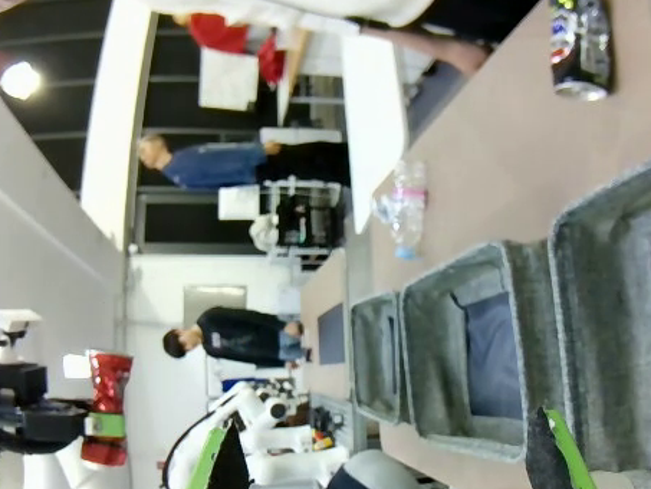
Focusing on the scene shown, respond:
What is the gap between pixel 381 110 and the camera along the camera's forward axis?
1.664 metres

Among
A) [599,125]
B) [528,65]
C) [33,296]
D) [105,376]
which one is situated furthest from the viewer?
[33,296]

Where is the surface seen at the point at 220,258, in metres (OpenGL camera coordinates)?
(-1.193, -0.144, -5.898)

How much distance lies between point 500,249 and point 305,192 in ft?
15.632

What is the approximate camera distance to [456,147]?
2.543ft

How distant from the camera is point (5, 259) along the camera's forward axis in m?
2.802

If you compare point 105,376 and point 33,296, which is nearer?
point 105,376

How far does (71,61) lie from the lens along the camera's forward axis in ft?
18.754

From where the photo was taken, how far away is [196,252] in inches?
230.19

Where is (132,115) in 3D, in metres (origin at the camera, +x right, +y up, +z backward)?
(-2.226, 1.515, -5.708)

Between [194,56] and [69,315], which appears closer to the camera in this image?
[69,315]

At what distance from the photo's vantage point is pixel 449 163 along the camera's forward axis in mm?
805

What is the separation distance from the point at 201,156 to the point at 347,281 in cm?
157.8

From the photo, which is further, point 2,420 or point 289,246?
point 289,246

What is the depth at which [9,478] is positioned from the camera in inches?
96.27

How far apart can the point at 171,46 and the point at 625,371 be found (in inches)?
260.49

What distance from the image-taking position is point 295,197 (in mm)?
5188

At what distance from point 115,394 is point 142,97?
5991mm

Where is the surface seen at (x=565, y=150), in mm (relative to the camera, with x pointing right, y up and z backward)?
(248, 103, -503)

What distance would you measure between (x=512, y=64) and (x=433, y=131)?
0.891 ft

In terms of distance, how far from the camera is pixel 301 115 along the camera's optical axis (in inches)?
183.63

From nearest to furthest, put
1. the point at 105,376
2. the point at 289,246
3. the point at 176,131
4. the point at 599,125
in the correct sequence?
the point at 599,125 < the point at 105,376 < the point at 289,246 < the point at 176,131

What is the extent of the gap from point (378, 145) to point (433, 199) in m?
0.839
